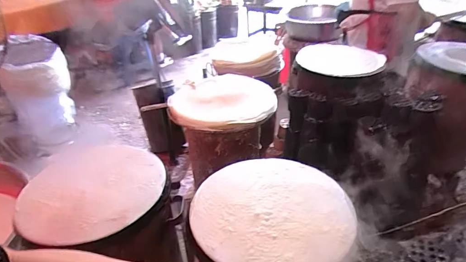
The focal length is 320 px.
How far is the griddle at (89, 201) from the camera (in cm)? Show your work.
Edge pixels: (15, 203), (163, 189)
Real size: about 40.1 cm
Size in the image = sqrt((163 - 15)^2 + (203 - 189)^2) = 149 px
Distance = focal length * real size / size in the image = 320 * 40.1 / 149 = 86.1 cm
